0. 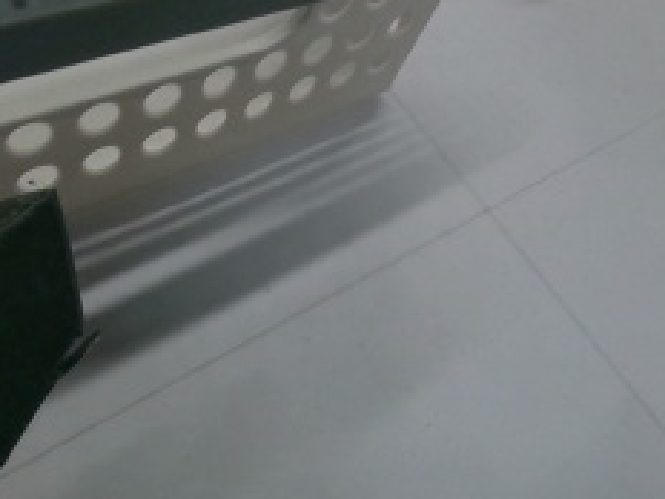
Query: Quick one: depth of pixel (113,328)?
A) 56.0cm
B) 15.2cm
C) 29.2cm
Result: B
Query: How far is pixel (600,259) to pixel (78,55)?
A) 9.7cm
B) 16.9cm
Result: B
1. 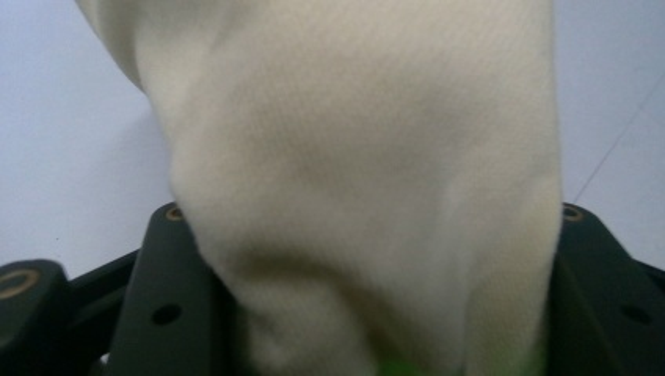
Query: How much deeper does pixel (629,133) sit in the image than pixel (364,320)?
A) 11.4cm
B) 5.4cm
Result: A
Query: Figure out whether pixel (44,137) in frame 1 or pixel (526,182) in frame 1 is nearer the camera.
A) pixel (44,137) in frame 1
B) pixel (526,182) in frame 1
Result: B
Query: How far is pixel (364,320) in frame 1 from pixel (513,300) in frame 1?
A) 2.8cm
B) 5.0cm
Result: A
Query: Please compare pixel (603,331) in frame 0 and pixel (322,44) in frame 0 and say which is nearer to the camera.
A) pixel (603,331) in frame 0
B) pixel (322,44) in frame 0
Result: B
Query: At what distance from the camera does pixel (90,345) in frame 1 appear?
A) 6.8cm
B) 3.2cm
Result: A
